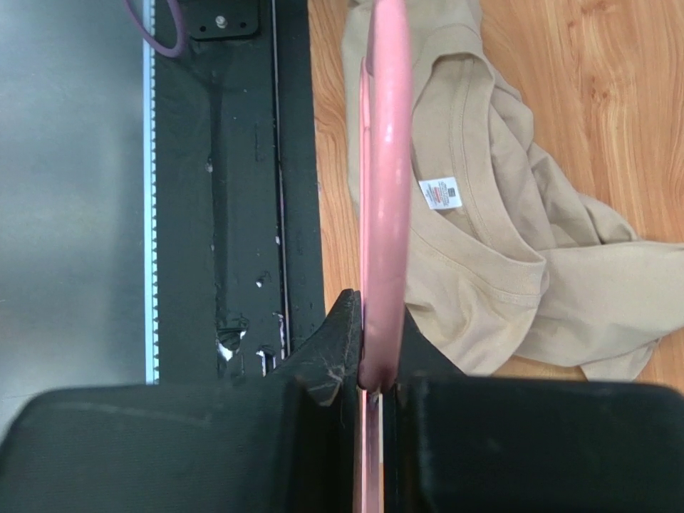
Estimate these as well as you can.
(1) Find the depth of the t-shirt at x=483, y=267. Answer in millimetres. Roughly is fine.
Solution: 318 millimetres
(2) Find the depth of the spot at x=172, y=134. Answer in millimetres. Roughly is fine.
Solution: 459 millimetres
(3) Find the depth of the spot at x=501, y=160. Answer in millimetres. Roughly is fine.
Solution: 351 millimetres
(4) Find the depth of the spot at x=95, y=299. Answer in millimetres. Roughly is fine.
Solution: 449 millimetres
(5) Find the depth of the spot at x=471, y=211. Answer in millimetres. Roughly is fine.
Solution: 347 millimetres
